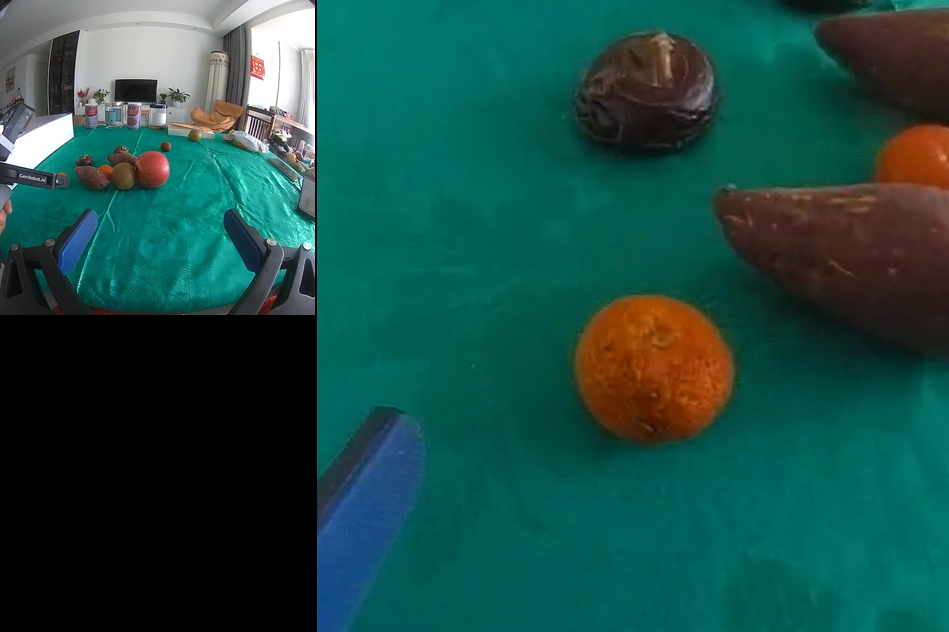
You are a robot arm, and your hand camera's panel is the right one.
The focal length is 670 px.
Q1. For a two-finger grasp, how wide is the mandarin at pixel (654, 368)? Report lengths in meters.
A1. 0.032

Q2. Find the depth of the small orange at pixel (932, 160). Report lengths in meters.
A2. 0.168

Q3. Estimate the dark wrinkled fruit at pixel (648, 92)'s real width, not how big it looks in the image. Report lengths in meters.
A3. 0.040

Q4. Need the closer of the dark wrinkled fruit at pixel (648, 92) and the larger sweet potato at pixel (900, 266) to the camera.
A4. larger sweet potato

